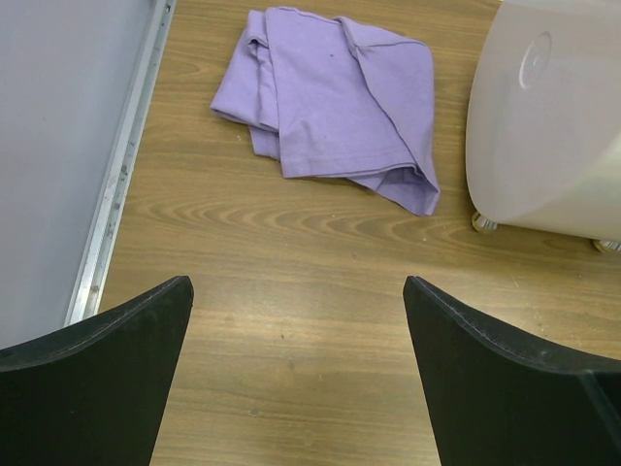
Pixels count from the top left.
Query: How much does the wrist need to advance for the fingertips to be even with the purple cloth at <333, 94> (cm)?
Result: 25.9 cm
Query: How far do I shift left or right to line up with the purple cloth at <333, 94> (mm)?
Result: 26 mm to the right
